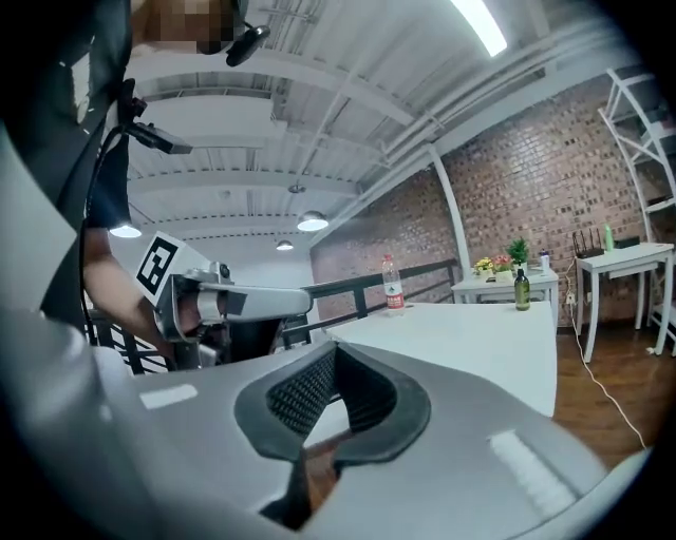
From the camera's viewpoint, the closer of point x=268, y=176 and point x=224, y=247 is point x=268, y=176.
For point x=380, y=326 versus point x=400, y=223, the deeper object is point x=400, y=223.
Going straight from point x=380, y=326 to point x=268, y=176 covers 2.8 meters.
